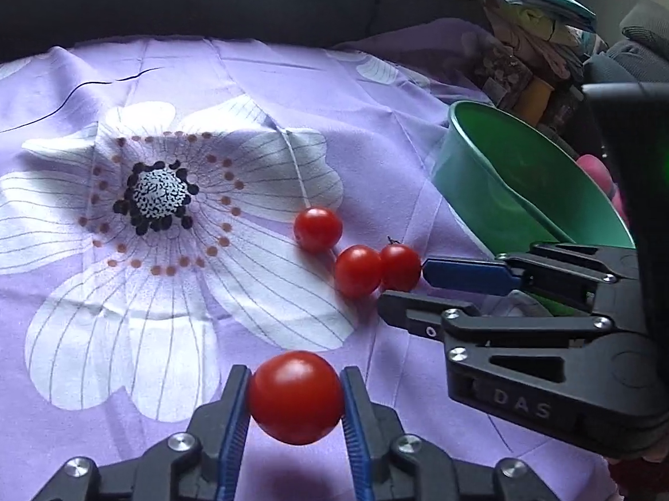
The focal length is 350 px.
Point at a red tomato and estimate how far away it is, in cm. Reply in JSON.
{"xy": [293, 390], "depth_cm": 10.0}
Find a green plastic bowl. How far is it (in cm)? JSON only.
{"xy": [478, 178], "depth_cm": 19.1}
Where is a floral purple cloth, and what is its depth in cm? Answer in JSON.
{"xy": [67, 246], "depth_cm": 15.4}
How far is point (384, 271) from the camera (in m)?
0.187
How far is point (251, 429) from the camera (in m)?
0.137
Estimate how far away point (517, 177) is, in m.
0.305
